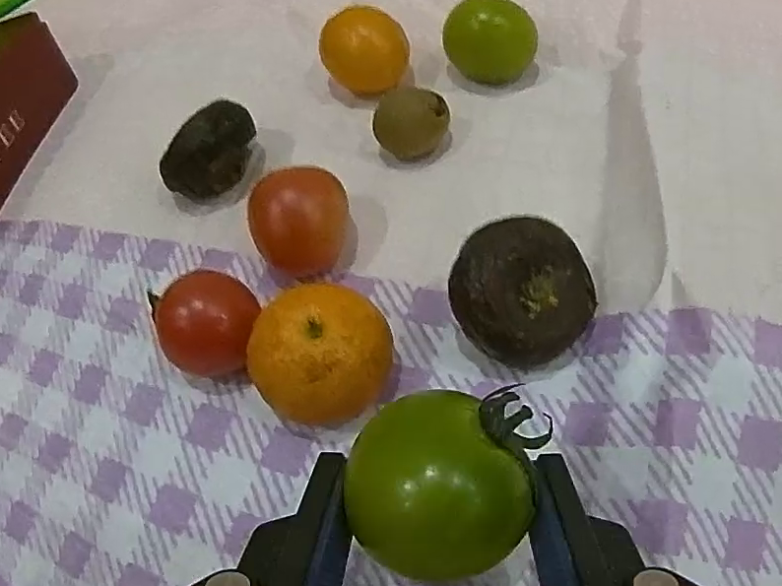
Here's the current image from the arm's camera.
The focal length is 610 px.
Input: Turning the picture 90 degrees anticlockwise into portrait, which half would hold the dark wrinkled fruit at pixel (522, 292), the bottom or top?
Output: top
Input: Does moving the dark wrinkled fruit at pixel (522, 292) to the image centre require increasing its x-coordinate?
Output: no
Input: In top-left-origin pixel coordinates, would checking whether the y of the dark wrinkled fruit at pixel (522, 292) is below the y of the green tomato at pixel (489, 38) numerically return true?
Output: no
